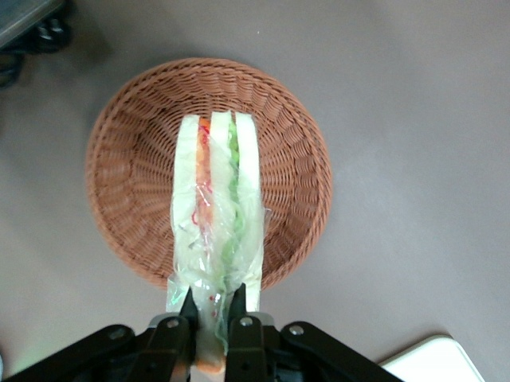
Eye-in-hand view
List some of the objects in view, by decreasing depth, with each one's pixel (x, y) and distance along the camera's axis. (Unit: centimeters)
1. white tray: [440, 358]; 47.6 cm
2. brown wicker basket: [131, 147]; 39.5 cm

